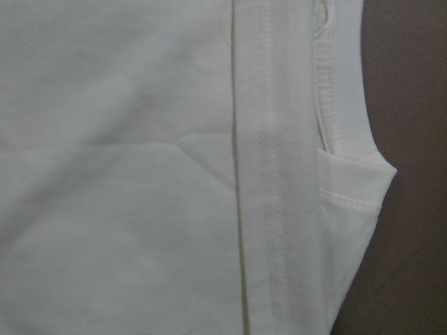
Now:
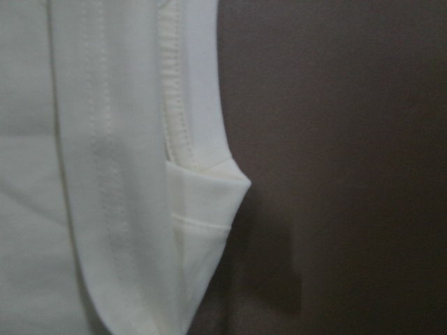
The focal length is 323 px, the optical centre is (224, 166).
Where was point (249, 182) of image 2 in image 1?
[395, 170]
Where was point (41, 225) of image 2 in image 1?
[237, 202]
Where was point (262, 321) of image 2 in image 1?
[412, 296]
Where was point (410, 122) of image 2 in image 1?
out of view
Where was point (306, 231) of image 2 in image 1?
out of view
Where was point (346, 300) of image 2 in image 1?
out of view
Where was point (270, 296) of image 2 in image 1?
[419, 275]
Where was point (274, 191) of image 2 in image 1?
[417, 180]
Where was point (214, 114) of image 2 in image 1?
[361, 115]
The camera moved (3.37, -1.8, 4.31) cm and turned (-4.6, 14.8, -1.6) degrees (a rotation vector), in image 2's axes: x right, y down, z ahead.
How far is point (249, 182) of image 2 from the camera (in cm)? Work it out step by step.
In image 1: (395, 170)
Lens distortion: small
With the camera's turn undone = (395, 170) rotated by (4.6, -14.8, 1.6) degrees = (299, 148)
Disparity in x = 299 − 249 = 50 px
Pixels from centre = 299 − 224 = 75 px
Depth = (focal length × move right − pixels from centre × move ahead) ÷ disparity = (323 × 3.37 − 75 × 4.31) ÷ 50 = (1088.51 − 323.25) ÷ 50 = 765.26 ÷ 50 = 15.3 cm
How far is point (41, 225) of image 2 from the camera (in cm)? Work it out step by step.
In image 1: (237, 202)
Lens distortion: small
With the camera's turn undone = (237, 202) rotated by (4.6, -14.8, 1.6) degrees = (152, 175)
Disparity in x = 152 − 41 = 111 px
Pixels from centre = 152 − 224 = -72 px
Depth = (focal length × move right − pixels from centre × move ahead) ÷ disparity = (323 × 3.37 − (-72) × 4.31) ÷ 111 = (1088.51 − (-310.32)) ÷ 111 = 1398.83 ÷ 111 = 12.6 cm
